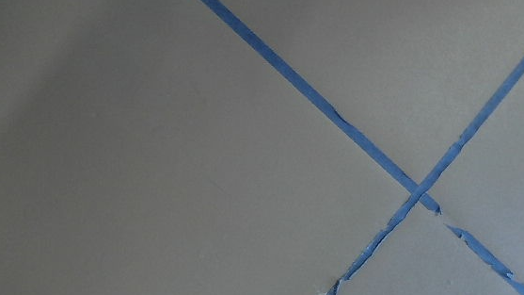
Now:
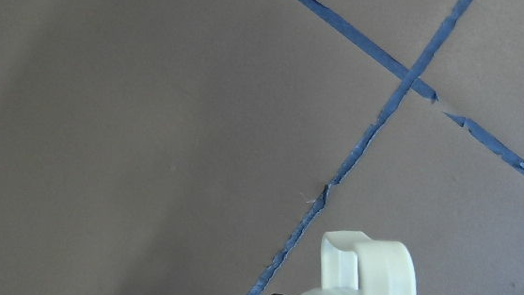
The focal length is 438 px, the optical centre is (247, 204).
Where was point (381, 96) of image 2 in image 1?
[392, 206]
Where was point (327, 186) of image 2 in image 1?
[338, 281]
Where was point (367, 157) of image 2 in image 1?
[375, 259]
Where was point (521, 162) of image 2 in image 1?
[508, 272]
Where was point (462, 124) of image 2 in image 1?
[460, 236]
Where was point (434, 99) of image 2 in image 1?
[437, 212]
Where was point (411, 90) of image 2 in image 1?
[419, 203]
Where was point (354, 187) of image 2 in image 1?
[361, 283]
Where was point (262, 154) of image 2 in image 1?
[283, 248]
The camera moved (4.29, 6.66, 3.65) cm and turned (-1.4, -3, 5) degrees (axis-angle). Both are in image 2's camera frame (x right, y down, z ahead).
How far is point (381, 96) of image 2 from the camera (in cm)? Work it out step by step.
Match in image 1: (392, 206)
Lens distortion: small
Corrected for the turn = (392, 206) rotated by (1.4, 3, -5) degrees = (417, 181)
Parallax in y = 181 − 96 = 85 px
Pixels from centre = 181 − 204 = -23 px
Depth = (focal length × move down − pixels from centre × move ahead) ÷ parallax = (438 × 6.66 − (-23) × 3.65) ÷ 85 = (2917.08 − (-83.95)) ÷ 85 = 3001.03 ÷ 85 = 35.3 cm
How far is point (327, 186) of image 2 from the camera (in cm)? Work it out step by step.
Match in image 1: (338, 281)
Lens distortion: small
Corrected for the turn = (338, 281) rotated by (1.4, 3, -5) degrees = (368, 262)
Parallax in y = 262 − 186 = 76 px
Pixels from centre = 262 − 204 = 58 px
Depth = (focal length × move down − pixels from centre × move ahead) ÷ parallax = (438 × 6.66 − 58 × 3.65) ÷ 76 = (2917.08 − 211.7) ÷ 76 = 2705.38 ÷ 76 = 35.6 cm
